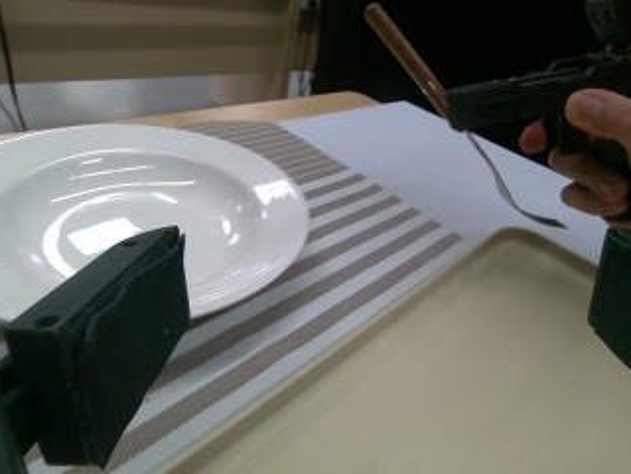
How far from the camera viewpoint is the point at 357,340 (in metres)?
0.240

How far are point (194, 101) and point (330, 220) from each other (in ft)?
7.325

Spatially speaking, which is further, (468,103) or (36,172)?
(36,172)

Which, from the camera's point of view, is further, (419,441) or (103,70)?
(103,70)

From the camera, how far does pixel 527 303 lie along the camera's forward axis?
307 millimetres

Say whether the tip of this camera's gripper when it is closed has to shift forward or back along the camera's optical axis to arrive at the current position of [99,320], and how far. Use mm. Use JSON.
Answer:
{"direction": "back", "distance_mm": 44}

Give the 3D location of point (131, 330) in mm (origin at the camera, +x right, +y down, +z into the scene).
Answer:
(-31, 16, 75)

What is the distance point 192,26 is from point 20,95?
106.2cm

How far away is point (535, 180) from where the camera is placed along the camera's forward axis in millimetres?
502

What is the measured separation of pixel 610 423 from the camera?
23.1cm

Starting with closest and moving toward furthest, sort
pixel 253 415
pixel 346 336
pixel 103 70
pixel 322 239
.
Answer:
pixel 253 415 < pixel 346 336 < pixel 322 239 < pixel 103 70

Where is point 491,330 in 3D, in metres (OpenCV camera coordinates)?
(0.117, 0.062, 0.276)

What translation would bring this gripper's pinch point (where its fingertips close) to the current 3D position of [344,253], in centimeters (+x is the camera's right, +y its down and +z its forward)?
(0.5, 1.1, 21.1)

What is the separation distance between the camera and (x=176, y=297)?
0.302 ft

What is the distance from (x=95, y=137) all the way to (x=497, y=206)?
369 millimetres

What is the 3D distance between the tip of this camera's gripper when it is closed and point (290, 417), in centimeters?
12.8

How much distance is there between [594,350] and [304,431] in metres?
0.209

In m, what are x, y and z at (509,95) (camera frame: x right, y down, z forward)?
(0.121, -0.088, 0.258)

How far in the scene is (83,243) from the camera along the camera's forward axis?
0.895 feet

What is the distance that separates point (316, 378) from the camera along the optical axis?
221mm

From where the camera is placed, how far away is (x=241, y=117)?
548mm

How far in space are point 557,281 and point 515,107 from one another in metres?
0.156

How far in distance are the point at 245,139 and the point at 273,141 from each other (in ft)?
0.096

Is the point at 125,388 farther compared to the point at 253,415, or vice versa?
the point at 253,415

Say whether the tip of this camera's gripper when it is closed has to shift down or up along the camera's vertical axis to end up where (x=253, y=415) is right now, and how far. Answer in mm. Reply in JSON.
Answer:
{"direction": "down", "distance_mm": 78}

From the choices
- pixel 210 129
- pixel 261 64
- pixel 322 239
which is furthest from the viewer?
pixel 261 64

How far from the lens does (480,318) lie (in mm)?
283
